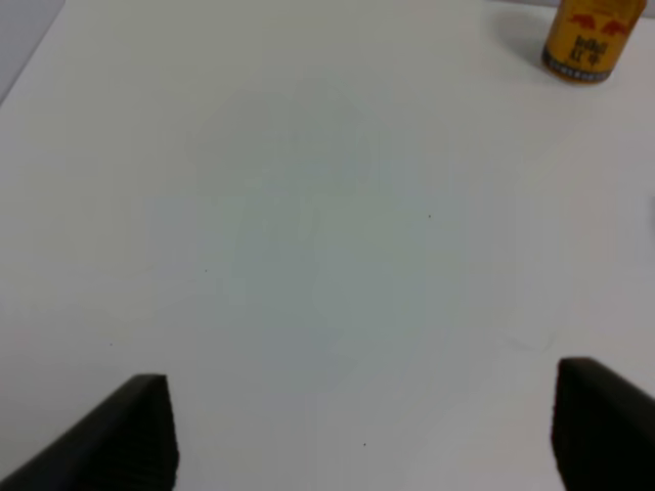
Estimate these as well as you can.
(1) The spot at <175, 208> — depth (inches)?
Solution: 16
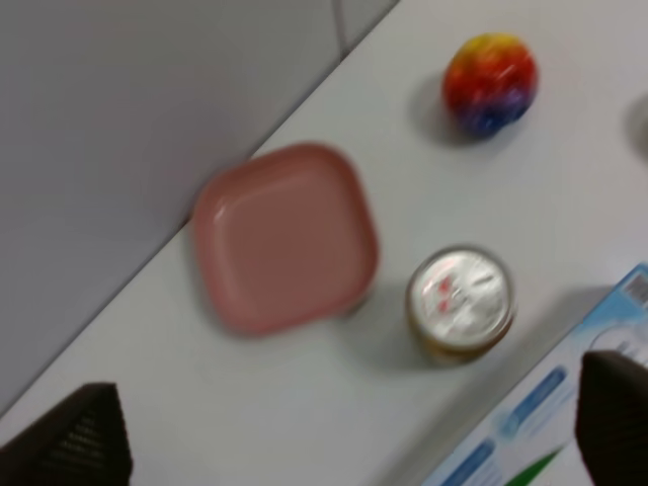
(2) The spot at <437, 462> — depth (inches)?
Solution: 15
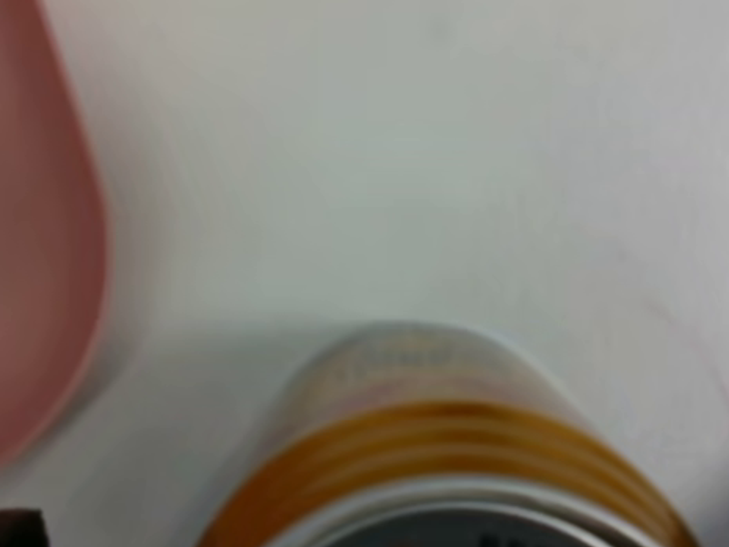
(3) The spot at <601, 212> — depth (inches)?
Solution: 6
